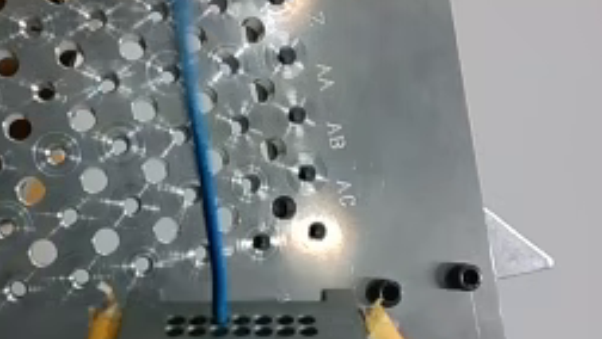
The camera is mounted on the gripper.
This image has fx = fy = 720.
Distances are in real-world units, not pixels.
The distance of point (247, 216) from point (338, 182) is about 1.3 inches.
The depth of point (338, 182) is 9.8 inches.
Seen from the camera, point (247, 216) lies at a depth of 9.4 inches.
When point (378, 130) and point (567, 20) are compared by distance to the camera, the closer is point (378, 130).
The z-distance from the camera to point (426, 87) is 10.2 inches.
Measured from the camera, point (424, 32) is 10.2 inches away.
Point (524, 41) is at a depth of 11.6 inches.
